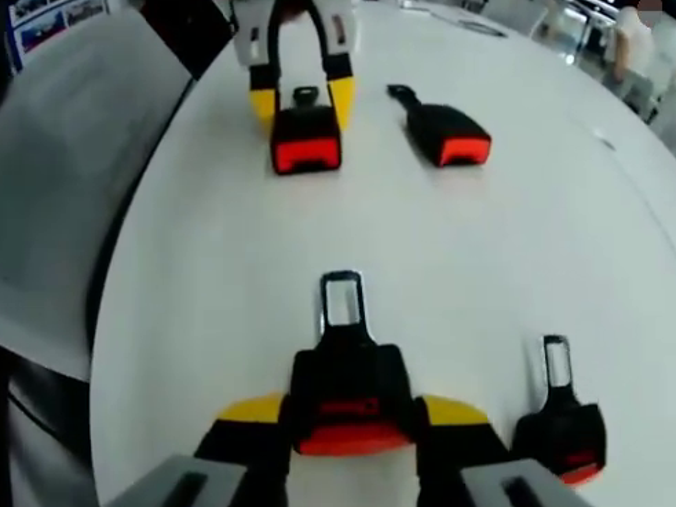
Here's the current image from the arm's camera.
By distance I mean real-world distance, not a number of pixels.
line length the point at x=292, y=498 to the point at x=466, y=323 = 5.0 in
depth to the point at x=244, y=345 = 5.6 in
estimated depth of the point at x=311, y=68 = 13.7 in
